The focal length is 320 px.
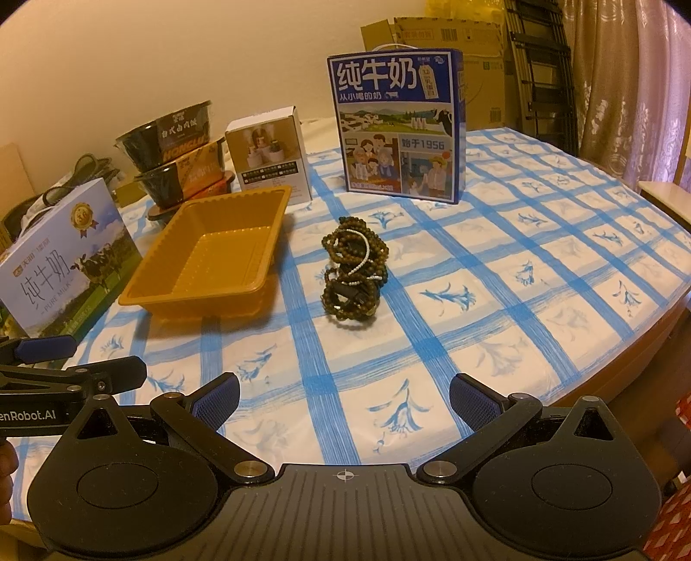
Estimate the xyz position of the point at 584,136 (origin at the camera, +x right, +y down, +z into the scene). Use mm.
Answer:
(1369, -928, 1288)

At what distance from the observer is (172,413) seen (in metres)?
0.075

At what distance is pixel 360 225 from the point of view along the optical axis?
483mm

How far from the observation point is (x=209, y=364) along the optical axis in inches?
13.49

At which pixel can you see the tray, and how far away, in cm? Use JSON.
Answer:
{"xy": [186, 298], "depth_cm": 35.2}

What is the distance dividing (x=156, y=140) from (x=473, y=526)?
2.046 ft

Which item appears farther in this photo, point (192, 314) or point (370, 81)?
point (370, 81)

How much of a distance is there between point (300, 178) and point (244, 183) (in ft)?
0.369

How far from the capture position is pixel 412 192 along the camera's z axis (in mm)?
570

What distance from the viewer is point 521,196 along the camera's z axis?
54.3 cm

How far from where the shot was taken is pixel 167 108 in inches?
40.33

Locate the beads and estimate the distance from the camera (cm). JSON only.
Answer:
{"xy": [354, 270], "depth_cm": 38.9}

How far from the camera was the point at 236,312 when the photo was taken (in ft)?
1.294

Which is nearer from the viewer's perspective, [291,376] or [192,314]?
[291,376]

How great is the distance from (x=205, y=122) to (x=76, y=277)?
1.232 ft

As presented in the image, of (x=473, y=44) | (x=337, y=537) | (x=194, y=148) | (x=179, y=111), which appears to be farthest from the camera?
(x=473, y=44)

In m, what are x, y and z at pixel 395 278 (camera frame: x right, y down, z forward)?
(0.065, -0.025, 0.408)

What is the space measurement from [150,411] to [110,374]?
0.087 meters

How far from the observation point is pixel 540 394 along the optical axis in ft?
0.832
